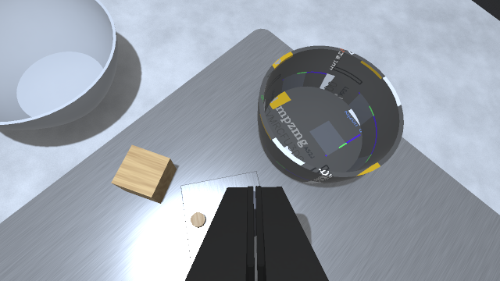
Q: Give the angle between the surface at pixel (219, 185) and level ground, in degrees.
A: About 0°
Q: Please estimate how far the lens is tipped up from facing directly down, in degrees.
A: About 22°
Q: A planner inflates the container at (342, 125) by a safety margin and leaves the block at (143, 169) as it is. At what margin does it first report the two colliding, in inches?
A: About 3 inches
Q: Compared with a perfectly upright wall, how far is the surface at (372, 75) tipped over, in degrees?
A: About 3°
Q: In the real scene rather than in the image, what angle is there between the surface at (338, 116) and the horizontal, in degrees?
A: About 0°
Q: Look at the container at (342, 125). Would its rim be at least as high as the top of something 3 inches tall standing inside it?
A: No
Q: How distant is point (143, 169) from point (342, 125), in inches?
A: About 9 inches
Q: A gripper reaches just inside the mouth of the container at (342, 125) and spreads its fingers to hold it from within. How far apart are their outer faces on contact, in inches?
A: About 5 inches
